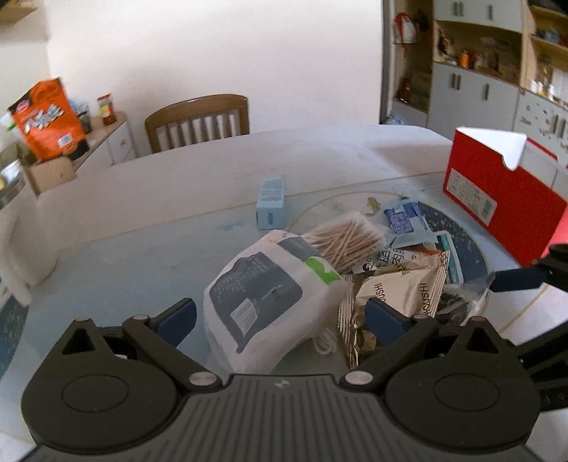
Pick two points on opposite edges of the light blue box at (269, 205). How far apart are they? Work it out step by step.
Actual size ~ 3.3 cm
Edges: (256, 205), (284, 205)
Size in pixels = 284 - 256 = 28 px
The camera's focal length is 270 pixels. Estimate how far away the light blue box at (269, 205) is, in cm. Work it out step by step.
Distance = focal length * actual size / size in pixels = 270 * 3.3 / 28 = 31.8 cm
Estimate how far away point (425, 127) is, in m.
2.316
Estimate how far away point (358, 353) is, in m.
0.175
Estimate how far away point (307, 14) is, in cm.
88.7
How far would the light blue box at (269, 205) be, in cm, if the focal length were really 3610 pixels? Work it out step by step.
Distance = focal length * actual size / size in pixels = 3610 * 3.3 / 28 = 425.5 cm
